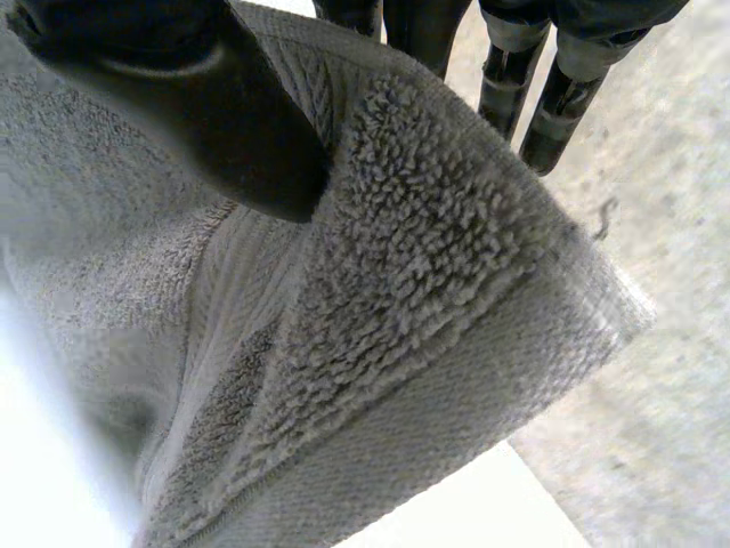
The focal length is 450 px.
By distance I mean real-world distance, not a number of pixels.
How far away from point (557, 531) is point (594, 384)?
0.664 ft

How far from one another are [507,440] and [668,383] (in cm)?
23.7

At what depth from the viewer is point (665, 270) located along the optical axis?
1.923ft

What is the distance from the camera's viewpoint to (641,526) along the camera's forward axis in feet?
1.90

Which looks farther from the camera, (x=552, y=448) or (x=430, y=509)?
(x=552, y=448)

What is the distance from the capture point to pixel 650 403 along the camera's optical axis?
0.58m

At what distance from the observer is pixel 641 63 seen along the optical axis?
621 millimetres

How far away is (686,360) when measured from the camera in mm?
565

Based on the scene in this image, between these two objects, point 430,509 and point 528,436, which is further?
point 528,436

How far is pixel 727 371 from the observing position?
0.54 meters

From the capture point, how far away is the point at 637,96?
2.041ft

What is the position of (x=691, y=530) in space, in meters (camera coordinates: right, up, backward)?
(0.407, -0.320, -0.549)

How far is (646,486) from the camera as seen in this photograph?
22.79 inches

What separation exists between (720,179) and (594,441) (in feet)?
1.24

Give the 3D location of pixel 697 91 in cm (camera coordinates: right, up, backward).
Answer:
(43.9, 23.3, -58.0)

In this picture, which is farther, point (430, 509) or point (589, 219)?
point (589, 219)

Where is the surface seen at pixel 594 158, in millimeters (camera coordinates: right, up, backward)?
(340, 163, -648)

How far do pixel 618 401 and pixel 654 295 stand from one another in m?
0.15

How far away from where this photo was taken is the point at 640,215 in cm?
60.9

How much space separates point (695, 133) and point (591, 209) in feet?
0.50

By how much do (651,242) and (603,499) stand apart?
1.161 ft
